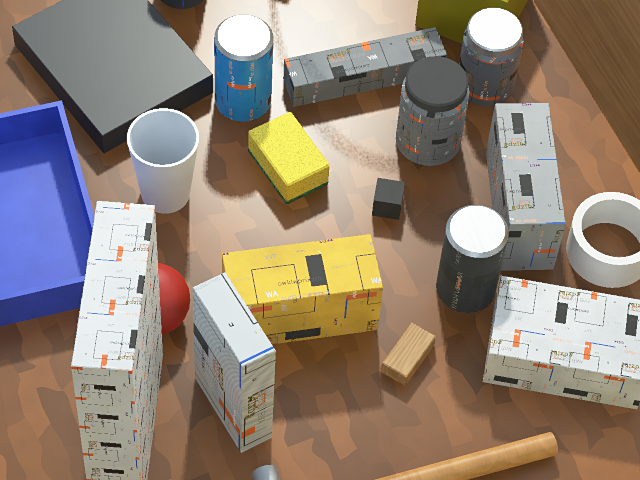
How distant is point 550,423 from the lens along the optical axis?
81.76 inches

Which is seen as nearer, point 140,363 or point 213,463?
point 140,363

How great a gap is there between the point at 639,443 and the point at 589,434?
53 millimetres

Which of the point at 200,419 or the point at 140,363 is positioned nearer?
the point at 140,363

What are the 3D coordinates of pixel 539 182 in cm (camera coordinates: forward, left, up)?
(212.8, -23.8, 6.2)

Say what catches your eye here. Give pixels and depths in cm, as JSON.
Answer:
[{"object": "box", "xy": [233, 362], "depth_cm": 191.1}]

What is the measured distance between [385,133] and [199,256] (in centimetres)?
27.1

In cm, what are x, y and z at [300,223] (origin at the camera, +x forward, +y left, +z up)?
(219.9, 2.2, 1.8)

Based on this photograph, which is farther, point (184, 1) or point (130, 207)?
point (184, 1)

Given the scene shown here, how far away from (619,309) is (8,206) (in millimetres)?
682

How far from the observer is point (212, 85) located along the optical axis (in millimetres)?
2278

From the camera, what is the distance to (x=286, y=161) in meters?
2.196

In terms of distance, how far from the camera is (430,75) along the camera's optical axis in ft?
7.121

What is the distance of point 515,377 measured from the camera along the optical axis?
207.9 cm

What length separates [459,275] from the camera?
2.082 meters

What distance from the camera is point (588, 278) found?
2169 mm

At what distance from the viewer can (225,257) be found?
206.5 cm

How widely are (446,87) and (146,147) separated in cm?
33.8
